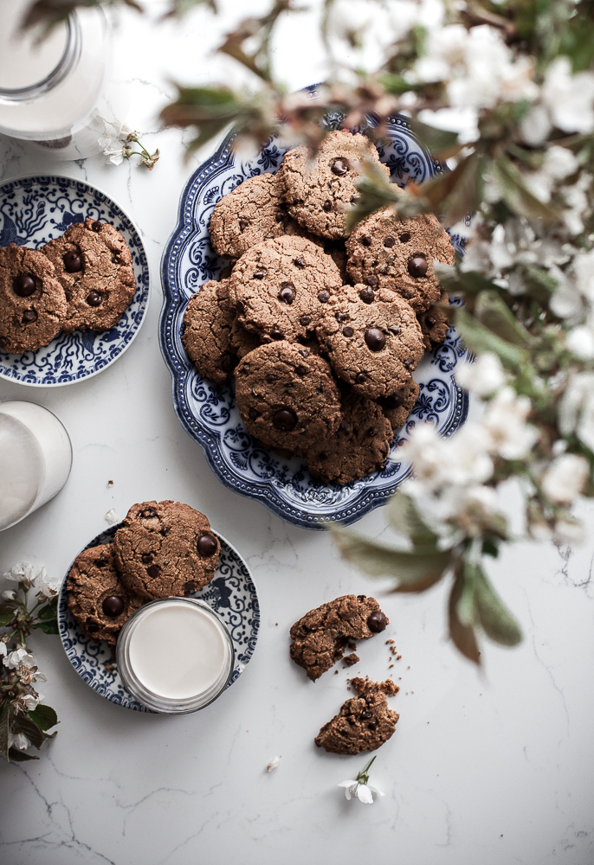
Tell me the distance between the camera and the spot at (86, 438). 0.713 m
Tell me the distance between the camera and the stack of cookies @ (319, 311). 0.649 m
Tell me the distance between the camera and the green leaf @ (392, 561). 0.423 m
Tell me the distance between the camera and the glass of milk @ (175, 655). 0.659 m
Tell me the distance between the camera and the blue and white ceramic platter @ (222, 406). 0.673 m
